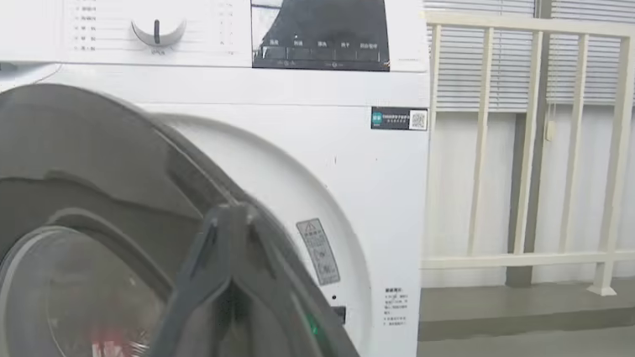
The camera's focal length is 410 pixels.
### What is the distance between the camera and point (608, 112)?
approximately 164.7 cm

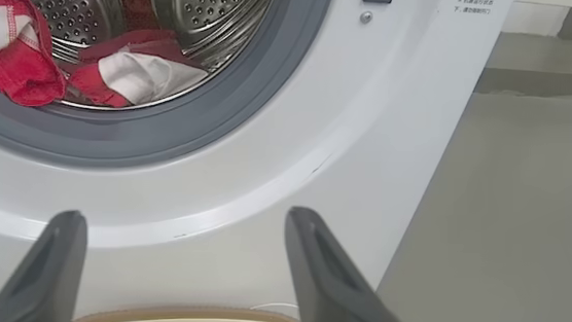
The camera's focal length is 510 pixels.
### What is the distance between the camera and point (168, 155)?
approximately 41.4 cm

